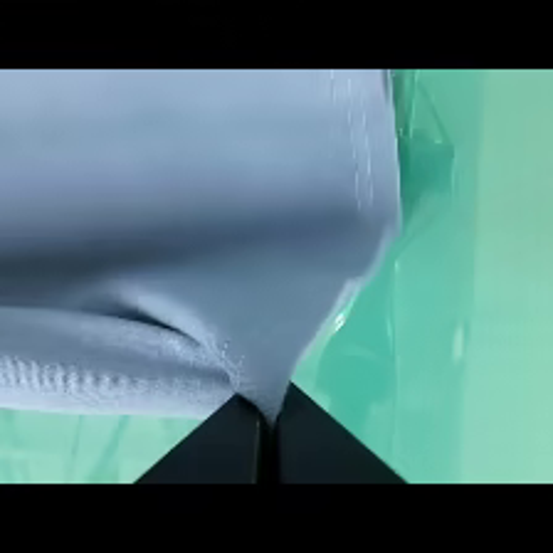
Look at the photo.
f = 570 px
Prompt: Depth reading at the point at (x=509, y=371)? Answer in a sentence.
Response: Looking through the camera, the point at (x=509, y=371) is about 29.8 cm away.

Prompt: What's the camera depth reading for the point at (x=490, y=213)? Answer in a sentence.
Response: In camera coordinates, the point at (x=490, y=213) has a depth of 26.7 cm.

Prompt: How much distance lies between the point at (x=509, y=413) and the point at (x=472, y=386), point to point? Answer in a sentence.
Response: The real-world distance between the point at (x=509, y=413) and the point at (x=472, y=386) is approximately 2.6 cm.

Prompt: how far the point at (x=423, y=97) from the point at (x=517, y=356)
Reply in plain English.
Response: Straight-line distance, the point at (x=423, y=97) to the point at (x=517, y=356): 14.0 cm.

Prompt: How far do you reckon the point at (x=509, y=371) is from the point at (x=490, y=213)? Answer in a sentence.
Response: The actual distance between the point at (x=509, y=371) and the point at (x=490, y=213) is close to 8.7 cm.

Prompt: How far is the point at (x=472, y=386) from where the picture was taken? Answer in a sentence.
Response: Seen from the camera, the point at (x=472, y=386) lies at a depth of 30.5 cm.

